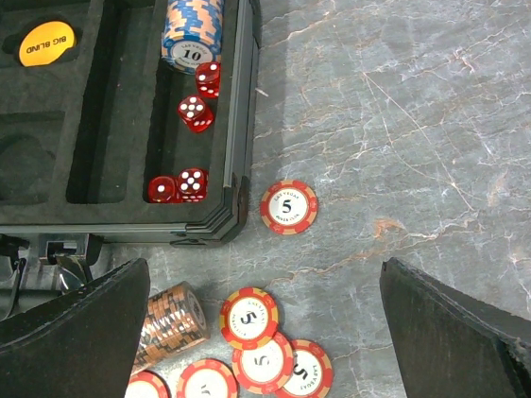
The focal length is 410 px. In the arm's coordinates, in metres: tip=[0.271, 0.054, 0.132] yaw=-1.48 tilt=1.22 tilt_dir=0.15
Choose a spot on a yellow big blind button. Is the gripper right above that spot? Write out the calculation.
Yellow big blind button: pixel (48, 41)
Going straight down, the gripper lands at: (298, 305)
Error right in the picture ≈ -0.189 m
Error up in the picture ≈ 0.207 m
Picture right, in the arm's axes = (cos(yaw), sin(yaw)) = (cos(-1.48), sin(-1.48)) = (0.091, -0.996)
Picture up, in the arm's axes = (-sin(yaw), cos(yaw)) = (0.996, 0.091)
Move = error right · picture right + error up · picture up = -0.189 · (0.091, -0.996) + 0.207 · (0.996, 0.091) = (0.189, 0.207) m
Target = tip + move = (0.271, 0.054) + (0.189, 0.207) = (0.460, 0.261) m
Distance to move = √(0.189² + 0.207²) = 0.280 m
Lined up (within 0.02 m)? 0.280 ≥ 0.02, so no
